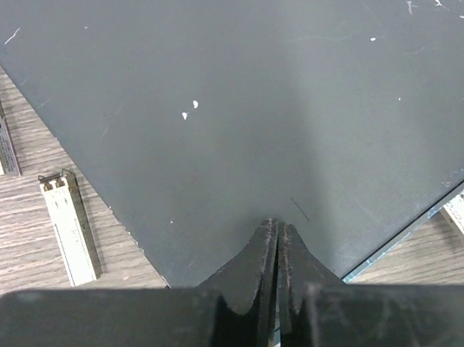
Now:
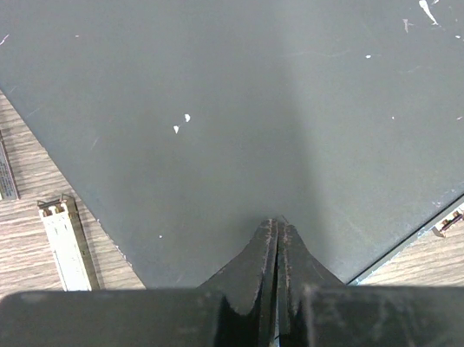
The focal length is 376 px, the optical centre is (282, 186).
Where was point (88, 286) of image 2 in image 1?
[88, 260]
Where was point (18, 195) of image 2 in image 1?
[20, 172]
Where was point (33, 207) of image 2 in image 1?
[35, 183]
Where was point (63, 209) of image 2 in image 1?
[64, 184]
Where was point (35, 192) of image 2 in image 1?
[37, 168]
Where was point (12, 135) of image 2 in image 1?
[14, 113]
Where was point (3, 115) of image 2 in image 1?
[6, 94]
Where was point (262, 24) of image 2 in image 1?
out of view
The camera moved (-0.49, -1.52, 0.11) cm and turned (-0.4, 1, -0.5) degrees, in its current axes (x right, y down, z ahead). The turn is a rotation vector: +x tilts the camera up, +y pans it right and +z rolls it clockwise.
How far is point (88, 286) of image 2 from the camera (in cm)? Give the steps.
Match in image 1: (88, 260)
Lens distortion: small
Corrected for the turn = (88, 260) rotated by (0.4, -1, 0.5) degrees = (79, 256)
Shift in y = 256 − 286 = -30 px
Pixels from centre = 256 − 186 = 70 px
Depth = (focal length × move down − pixels from centre × move ahead) / shift = (376 × (-1.52) − 70 × 0.11) / (-30) = (-571.52 − 7.7) / (-30) = -579.22 / (-30) = 19.3 cm
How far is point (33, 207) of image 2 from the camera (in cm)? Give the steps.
Match in image 1: (35, 183)
Lens distortion: small
Corrected for the turn = (35, 183) rotated by (0.4, -1, 0.5) degrees = (26, 178)
Shift in y = 178 − 207 = -29 px
Pixels from centre = 178 − 186 = -8 px
Depth = (focal length × move down − pixels from centre × move ahead) / shift = (376 × (-1.52) − (-8) × 0.11) / (-29) = (-571.52 − (-0.88)) / (-29) = -570.64 / (-29) = 19.7 cm
